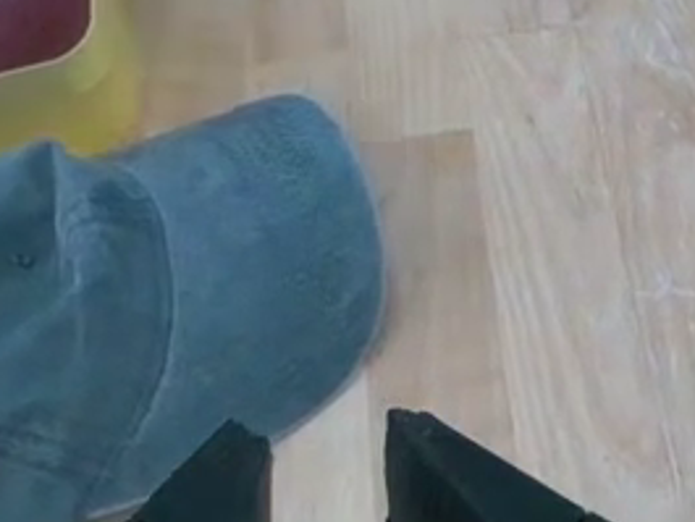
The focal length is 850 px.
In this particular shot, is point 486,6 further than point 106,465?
Yes

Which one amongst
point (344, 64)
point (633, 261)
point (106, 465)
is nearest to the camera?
point (106, 465)

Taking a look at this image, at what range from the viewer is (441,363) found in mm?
307

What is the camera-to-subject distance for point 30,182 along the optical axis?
297mm

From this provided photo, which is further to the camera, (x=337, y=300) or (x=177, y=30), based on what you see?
(x=177, y=30)

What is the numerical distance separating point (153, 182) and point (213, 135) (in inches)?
1.28

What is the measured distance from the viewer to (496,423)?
29.4 centimetres

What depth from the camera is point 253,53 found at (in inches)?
15.33

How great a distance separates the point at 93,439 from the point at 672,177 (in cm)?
22.9

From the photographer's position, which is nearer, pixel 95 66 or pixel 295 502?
pixel 295 502

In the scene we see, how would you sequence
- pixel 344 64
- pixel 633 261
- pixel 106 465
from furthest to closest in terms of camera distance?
pixel 344 64
pixel 633 261
pixel 106 465

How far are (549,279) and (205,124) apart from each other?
14.1 centimetres

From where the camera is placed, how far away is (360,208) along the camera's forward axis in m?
0.300

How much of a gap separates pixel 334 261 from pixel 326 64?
0.393 feet

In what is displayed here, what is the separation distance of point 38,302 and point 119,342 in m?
0.034

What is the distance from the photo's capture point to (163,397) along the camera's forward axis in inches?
11.04

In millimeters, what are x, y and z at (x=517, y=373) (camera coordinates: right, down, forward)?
(57, 39, 302)

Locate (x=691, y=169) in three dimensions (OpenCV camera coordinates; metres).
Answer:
(0.124, -0.033, 0.330)

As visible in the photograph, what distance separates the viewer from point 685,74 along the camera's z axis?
0.350 metres

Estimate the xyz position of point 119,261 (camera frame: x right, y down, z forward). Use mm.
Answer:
(-76, 0, 275)

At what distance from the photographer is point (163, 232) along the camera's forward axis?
0.291m

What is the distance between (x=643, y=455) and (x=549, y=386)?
0.117 feet

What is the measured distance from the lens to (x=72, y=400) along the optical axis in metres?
0.265
